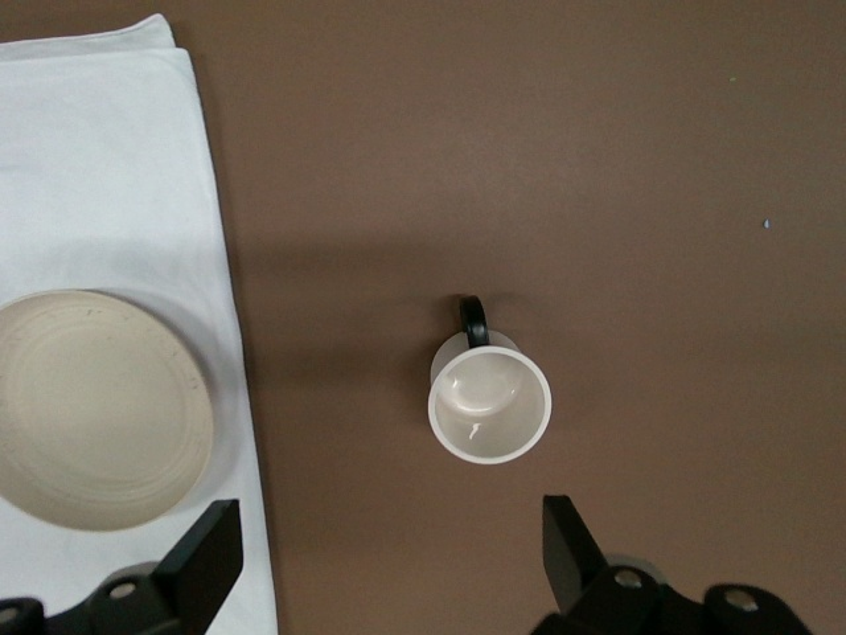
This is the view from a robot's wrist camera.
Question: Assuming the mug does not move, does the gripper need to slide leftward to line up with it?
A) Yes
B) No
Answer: B

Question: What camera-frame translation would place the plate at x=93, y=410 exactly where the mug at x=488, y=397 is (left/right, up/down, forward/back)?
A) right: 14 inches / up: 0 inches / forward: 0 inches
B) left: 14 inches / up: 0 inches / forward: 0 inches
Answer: A

